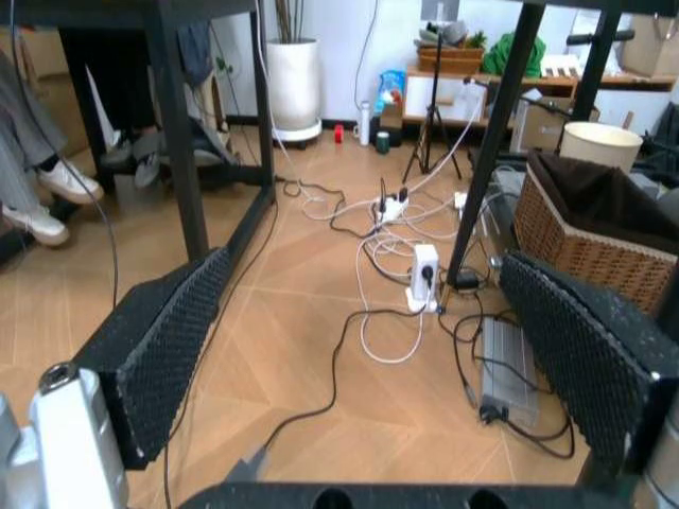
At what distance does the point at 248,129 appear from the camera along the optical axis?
2582 mm

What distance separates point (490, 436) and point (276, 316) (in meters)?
0.682

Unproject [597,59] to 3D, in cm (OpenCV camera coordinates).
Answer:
(118.5, -67.4, 156.7)

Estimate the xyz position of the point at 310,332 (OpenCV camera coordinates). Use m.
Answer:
(-0.092, 0.184, 1.099)

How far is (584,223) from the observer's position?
0.880 m

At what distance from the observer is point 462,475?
77.9 cm

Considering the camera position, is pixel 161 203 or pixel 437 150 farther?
pixel 437 150

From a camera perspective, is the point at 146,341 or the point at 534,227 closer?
the point at 146,341

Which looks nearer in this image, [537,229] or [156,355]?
[156,355]

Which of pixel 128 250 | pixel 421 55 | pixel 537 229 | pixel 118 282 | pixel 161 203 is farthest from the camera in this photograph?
pixel 421 55

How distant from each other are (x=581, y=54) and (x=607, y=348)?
2662 millimetres

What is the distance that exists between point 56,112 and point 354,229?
6.376 ft

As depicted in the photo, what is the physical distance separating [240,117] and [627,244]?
2.463 meters

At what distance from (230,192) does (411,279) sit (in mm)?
1042

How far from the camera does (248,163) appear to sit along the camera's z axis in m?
2.153

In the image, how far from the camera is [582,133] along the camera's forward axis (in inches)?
52.01

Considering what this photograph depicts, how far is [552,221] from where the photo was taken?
96.8 cm

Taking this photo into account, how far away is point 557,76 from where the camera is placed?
200.0 centimetres

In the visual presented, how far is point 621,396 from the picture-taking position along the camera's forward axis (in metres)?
0.075

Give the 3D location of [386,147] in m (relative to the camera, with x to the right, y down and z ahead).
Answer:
(0.308, -0.523, 2.223)

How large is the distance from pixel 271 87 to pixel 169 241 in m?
1.025

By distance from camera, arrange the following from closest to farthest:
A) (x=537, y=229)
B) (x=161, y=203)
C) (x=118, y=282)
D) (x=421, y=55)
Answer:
(x=537, y=229), (x=118, y=282), (x=161, y=203), (x=421, y=55)

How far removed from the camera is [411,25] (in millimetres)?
2277
